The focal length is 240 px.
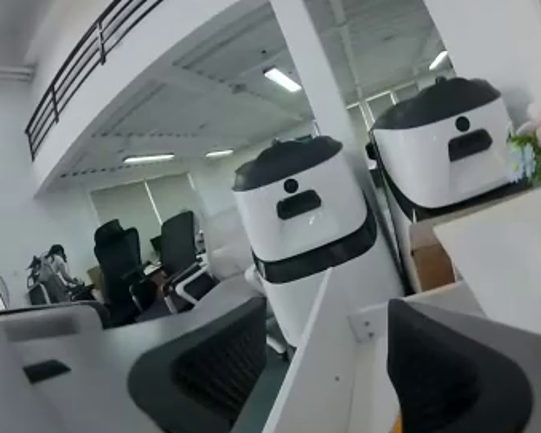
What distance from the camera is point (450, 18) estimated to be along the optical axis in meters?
0.76

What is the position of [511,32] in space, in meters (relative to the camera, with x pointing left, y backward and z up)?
(-0.808, -0.421, 0.636)

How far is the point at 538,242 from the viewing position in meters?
0.20

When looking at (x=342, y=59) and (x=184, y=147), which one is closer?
(x=342, y=59)

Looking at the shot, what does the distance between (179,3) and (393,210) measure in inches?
90.56

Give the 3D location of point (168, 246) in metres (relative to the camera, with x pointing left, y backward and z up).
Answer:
(0.797, -1.896, -0.242)

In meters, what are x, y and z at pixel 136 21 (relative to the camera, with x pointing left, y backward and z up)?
(1.565, -2.044, 1.989)

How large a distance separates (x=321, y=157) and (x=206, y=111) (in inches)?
147.46

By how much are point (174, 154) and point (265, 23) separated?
3675 mm

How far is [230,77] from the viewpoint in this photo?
3133 mm

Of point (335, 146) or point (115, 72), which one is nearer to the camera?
point (335, 146)

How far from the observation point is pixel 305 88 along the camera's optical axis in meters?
1.44

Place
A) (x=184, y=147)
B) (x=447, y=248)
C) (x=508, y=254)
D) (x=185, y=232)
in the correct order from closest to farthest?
(x=508, y=254) → (x=447, y=248) → (x=185, y=232) → (x=184, y=147)

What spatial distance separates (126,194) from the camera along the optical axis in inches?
219.17

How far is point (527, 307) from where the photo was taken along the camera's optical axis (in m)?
0.15

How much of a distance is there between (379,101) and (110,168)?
6.69 metres

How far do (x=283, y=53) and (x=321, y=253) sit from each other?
294.7 centimetres

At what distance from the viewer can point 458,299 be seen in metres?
0.38

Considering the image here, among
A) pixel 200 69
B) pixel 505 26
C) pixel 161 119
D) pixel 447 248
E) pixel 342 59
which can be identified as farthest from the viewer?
pixel 161 119

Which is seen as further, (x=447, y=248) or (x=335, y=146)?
(x=335, y=146)

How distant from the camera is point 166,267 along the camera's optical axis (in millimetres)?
1866

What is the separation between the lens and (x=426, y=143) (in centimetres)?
64.2

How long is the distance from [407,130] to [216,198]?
6540mm
